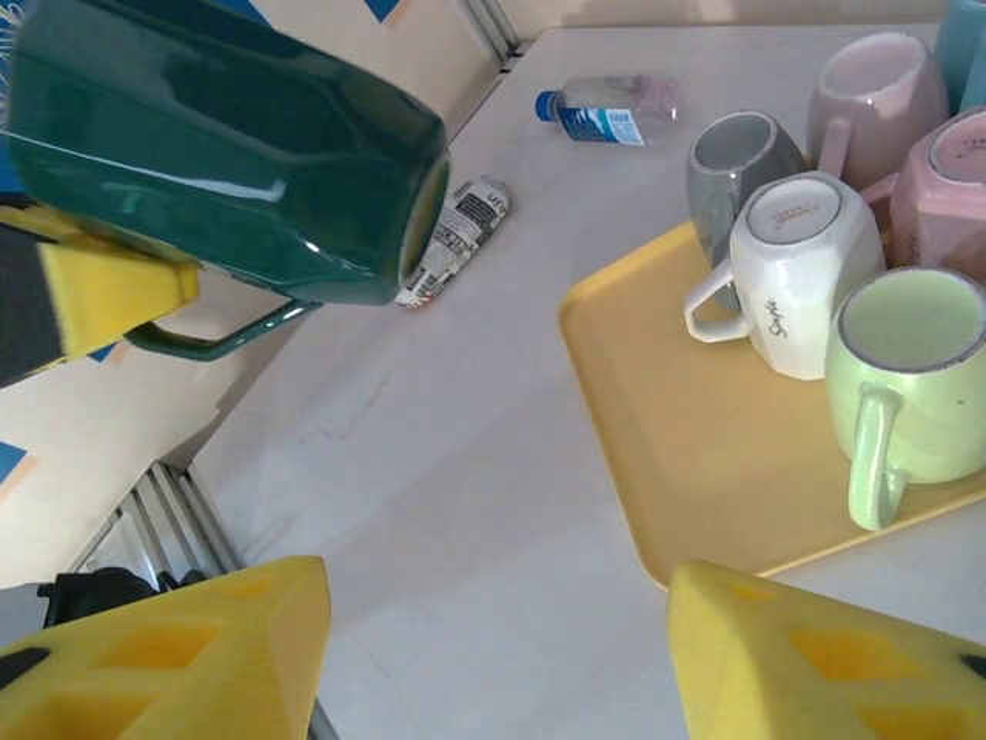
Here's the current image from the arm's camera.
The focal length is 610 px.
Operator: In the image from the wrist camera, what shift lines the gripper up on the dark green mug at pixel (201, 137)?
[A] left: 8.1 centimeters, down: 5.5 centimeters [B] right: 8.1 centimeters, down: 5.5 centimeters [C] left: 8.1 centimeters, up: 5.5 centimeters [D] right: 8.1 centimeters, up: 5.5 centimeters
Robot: [C] left: 8.1 centimeters, up: 5.5 centimeters
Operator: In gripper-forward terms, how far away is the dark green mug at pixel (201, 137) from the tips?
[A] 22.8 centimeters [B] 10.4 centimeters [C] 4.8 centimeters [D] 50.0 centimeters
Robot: [B] 10.4 centimeters
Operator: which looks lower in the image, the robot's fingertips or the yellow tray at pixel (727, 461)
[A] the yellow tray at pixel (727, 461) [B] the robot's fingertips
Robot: [B] the robot's fingertips
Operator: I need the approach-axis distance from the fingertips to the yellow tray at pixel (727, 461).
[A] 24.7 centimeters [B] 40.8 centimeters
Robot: [A] 24.7 centimeters
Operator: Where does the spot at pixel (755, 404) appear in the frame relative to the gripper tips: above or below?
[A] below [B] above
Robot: [B] above
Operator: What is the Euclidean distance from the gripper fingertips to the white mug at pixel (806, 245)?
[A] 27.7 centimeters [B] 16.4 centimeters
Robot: [A] 27.7 centimeters
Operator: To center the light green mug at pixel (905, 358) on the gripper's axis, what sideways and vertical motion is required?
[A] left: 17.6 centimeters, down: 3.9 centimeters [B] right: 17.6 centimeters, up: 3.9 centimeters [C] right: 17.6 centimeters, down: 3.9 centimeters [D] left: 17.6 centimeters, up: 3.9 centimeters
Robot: [C] right: 17.6 centimeters, down: 3.9 centimeters
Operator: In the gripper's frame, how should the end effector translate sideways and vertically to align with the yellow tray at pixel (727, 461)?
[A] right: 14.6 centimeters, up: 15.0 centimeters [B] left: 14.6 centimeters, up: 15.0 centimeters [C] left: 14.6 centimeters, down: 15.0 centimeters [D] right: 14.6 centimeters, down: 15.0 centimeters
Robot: [D] right: 14.6 centimeters, down: 15.0 centimeters
